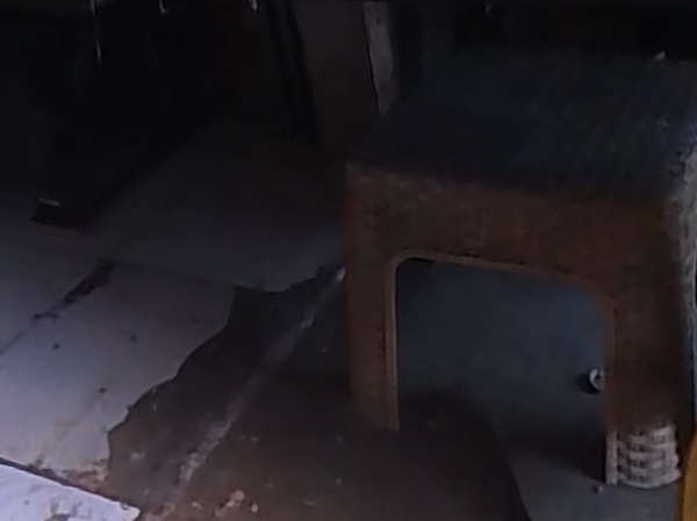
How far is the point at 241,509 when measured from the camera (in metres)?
0.779

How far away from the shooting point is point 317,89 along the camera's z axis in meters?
1.160

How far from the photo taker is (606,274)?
647 mm

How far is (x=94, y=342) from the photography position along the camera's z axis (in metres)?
0.963

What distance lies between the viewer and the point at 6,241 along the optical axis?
1123 mm

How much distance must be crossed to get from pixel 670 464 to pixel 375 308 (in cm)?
27.5

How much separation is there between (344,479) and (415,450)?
70 millimetres

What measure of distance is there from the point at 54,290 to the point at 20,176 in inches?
6.76

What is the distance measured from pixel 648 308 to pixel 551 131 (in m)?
0.196

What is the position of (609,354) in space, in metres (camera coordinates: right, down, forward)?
(0.210, 0.076, 0.692)

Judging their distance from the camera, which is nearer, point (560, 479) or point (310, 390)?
point (560, 479)

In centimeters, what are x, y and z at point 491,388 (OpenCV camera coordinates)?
(14.3, 12.7, 86.4)

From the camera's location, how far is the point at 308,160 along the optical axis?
1159mm

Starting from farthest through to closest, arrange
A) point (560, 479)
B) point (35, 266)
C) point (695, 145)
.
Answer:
point (35, 266), point (560, 479), point (695, 145)

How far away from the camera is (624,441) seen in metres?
0.713

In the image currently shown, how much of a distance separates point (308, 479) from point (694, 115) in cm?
45.9

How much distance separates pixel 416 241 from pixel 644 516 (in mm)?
287

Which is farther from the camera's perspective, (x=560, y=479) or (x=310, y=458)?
(x=310, y=458)

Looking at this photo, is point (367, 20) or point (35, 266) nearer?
point (367, 20)

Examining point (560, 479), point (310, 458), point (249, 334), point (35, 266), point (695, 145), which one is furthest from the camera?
point (35, 266)

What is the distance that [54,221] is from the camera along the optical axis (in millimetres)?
1142

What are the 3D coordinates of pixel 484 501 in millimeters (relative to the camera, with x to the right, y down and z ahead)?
(114, 201, 731)

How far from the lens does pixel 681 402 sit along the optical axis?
678 mm
